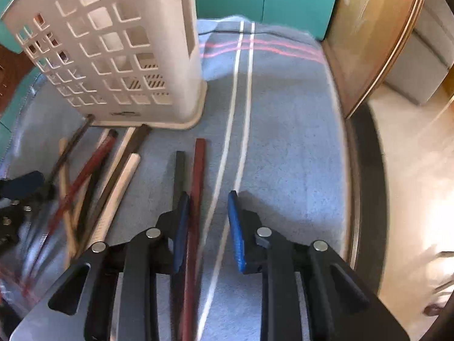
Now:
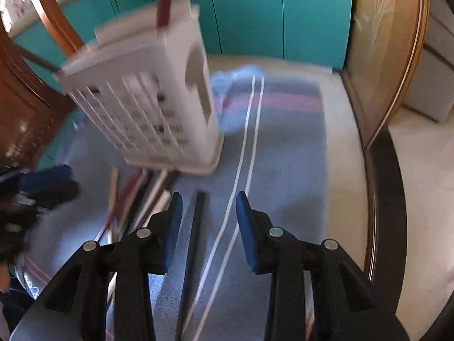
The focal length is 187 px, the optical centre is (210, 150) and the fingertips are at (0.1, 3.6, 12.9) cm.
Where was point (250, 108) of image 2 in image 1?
[239, 52]
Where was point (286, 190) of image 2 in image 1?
[290, 145]
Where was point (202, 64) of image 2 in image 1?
out of view
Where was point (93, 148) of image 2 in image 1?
[50, 113]
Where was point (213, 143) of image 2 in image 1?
[195, 90]
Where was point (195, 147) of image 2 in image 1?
[172, 92]
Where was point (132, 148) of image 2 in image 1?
[91, 103]
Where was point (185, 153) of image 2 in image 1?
[159, 101]
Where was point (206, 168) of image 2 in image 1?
[187, 122]
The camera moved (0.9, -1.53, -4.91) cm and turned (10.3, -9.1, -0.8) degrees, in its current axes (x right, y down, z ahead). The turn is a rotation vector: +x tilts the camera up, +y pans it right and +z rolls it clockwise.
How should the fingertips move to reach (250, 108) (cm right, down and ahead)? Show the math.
Same point in image 1: (239, 52)
Lens distortion: too large to triangulate
Depth by eye ≈ 23.3 cm
Right of the camera ≈ 5.1 cm
Down from the camera ≈ -5.4 cm
Offset = (right, down, depth) - fingertips = (5.1, -5.4, 23.3) - (0.1, 3.6, 12.9) = (5.0, -9.0, 10.4) cm
If I closed now, would that point be between the fingertips? no
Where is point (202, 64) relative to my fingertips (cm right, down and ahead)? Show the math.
Same point in image 1: out of view, so can't triangulate
Depth by eye ≈ 15.0 cm
Right of the camera ≈ -0.8 cm
Down from the camera ≈ -7.5 cm
Offset = (right, down, depth) - fingertips = (-0.8, -7.5, 15.0) - (0.1, 3.6, 12.9) = (-0.9, -11.1, 2.1) cm
If I closed now, would that point be between the fingertips? no
